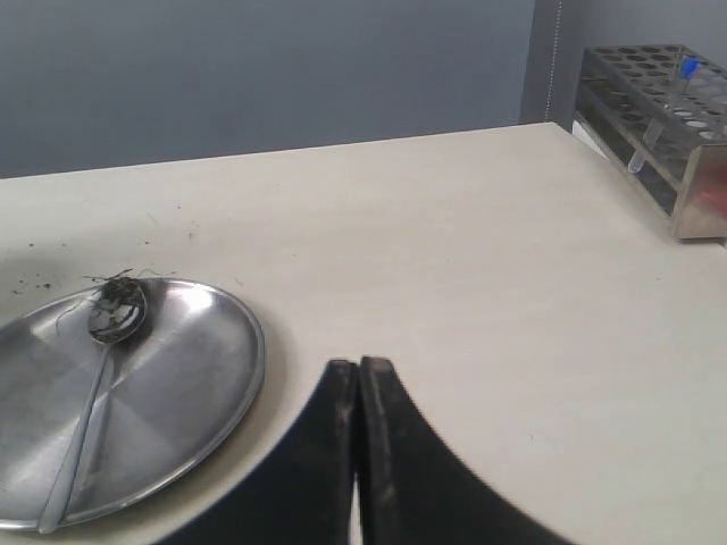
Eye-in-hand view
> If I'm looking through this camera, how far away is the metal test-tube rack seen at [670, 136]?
49.4 centimetres from the camera.
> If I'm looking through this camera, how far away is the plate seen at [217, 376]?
36.8 centimetres from the camera.
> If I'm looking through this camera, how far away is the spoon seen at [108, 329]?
39.6 centimetres from the camera.
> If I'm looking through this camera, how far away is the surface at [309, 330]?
41.1 centimetres from the camera.
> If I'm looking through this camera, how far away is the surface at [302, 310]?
43.1 centimetres from the camera.
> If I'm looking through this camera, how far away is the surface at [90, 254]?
50.4 centimetres from the camera.
